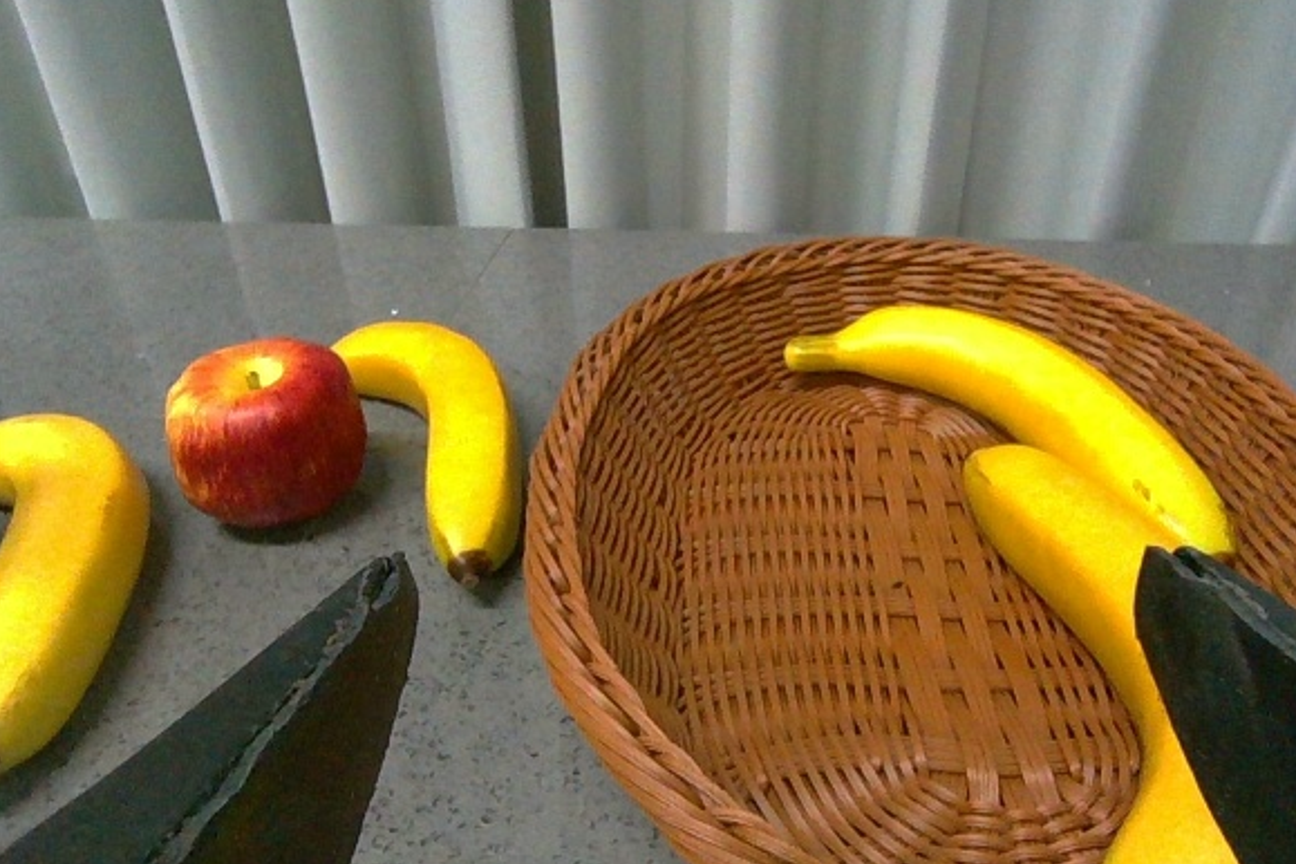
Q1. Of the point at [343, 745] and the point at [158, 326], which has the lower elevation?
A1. The point at [158, 326]

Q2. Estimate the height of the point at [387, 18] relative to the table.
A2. 13.7 centimeters

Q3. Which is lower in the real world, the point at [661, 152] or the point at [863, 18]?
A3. The point at [661, 152]

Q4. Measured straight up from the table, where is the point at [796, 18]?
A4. 13.9 centimeters

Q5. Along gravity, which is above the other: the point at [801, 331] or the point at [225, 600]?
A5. The point at [801, 331]

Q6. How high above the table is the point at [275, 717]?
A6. 16.8 centimeters

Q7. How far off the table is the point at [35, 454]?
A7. 3.9 centimeters

